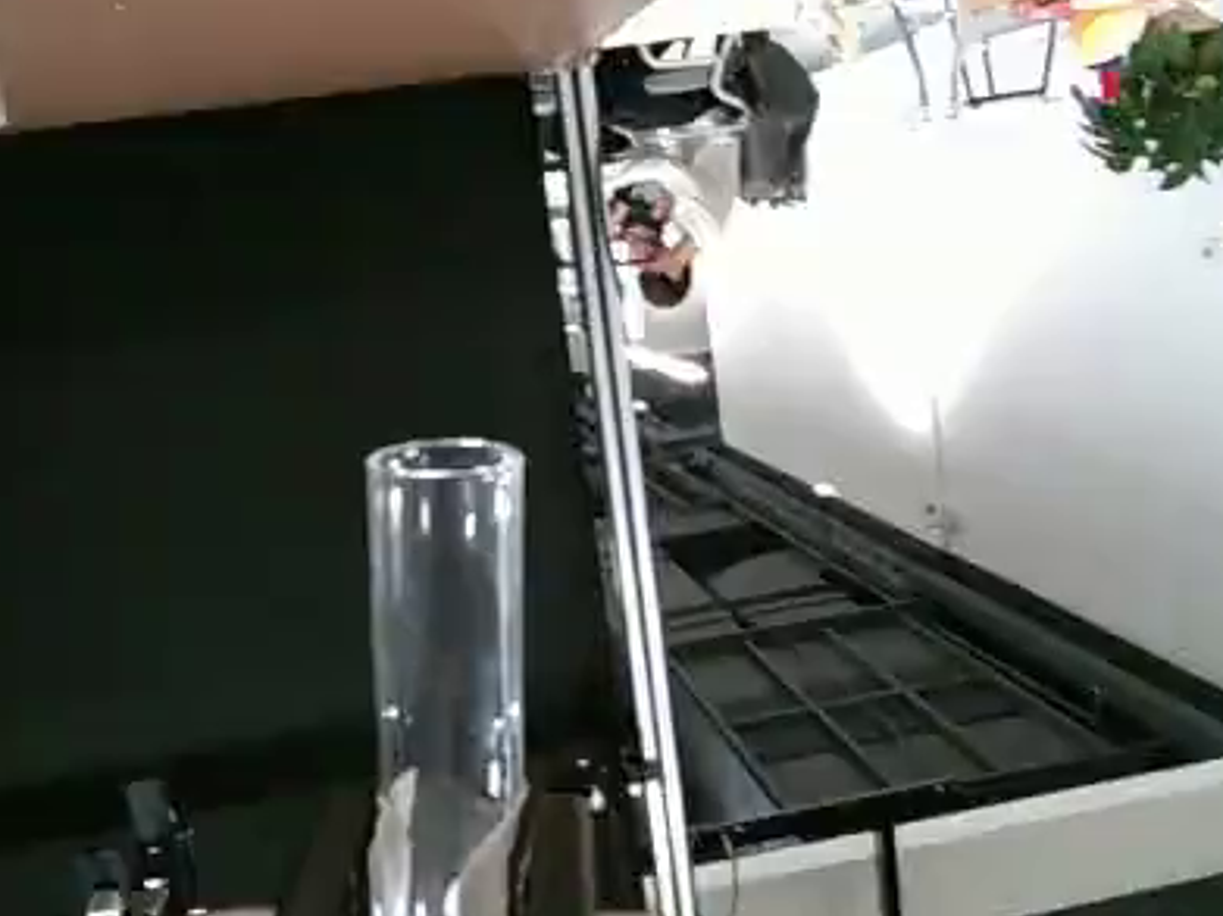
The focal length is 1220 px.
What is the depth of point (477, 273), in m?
1.423
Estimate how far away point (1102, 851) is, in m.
3.687
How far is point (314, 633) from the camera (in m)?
1.461
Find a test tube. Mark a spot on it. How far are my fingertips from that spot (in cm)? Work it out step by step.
Where the fingertips would meet: pixel (460, 857), depth ≈ 15.6 cm
Test tube: pixel (445, 501), depth ≈ 13.6 cm
Ahead = object depth - fingertip depth = 13.6 - 15.6 = -2.0 cm
Right of the fingertips ≈ -0.1 cm
Down from the fingertips ≈ -4.6 cm
Total distance = √(ahead² + right² + down²) = √((-2.0)² + (-0.1)² + (-4.6)²) = 5.0 cm
